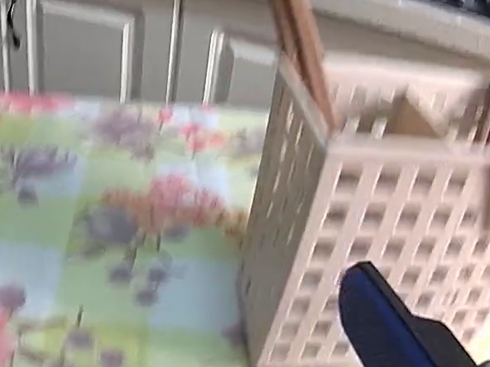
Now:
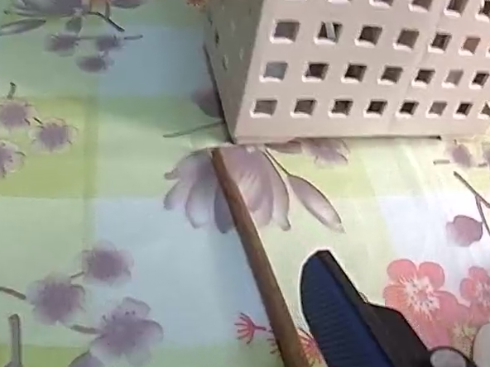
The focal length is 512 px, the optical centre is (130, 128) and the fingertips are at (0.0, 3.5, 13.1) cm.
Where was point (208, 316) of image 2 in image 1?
out of view
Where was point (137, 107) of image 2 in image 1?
[180, 338]
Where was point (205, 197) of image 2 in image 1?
out of view
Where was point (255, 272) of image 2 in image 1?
out of view
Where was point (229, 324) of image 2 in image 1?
out of view
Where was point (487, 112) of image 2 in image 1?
[464, 338]
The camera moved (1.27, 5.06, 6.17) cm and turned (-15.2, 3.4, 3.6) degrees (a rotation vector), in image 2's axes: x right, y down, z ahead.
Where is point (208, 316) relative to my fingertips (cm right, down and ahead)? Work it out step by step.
Match in image 1: out of view, so can't triangulate
Depth ≈ 15.7 cm
Right of the camera ≈ 2.5 cm
Down from the camera ≈ 6.1 cm
Offset = (right, down, depth) - fingertips = (2.5, 6.1, 15.7) - (0.0, 3.5, 13.1) = (2.5, 2.6, 2.6) cm
Is that point where the fingertips would close? no
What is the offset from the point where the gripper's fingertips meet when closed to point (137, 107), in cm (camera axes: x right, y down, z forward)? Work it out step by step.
Match in image 1: (180, 338)
Lens distortion: too large to triangulate
Depth ≈ 22.6 cm
Right of the camera = (x - centre x) * depth / focal length = (137 - 130) * 22.6 / 512 = 0.3 cm
Down from the camera = (y - centre y) * depth / focal length = (107 - 128) * 22.6 / 512 = -0.9 cm
Offset = (right, down, depth) - fingertips = (0.3, -0.9, 22.6) - (0.0, 3.5, 13.1) = (0.3, -4.4, 9.5) cm
Is that point where the fingertips would close? no
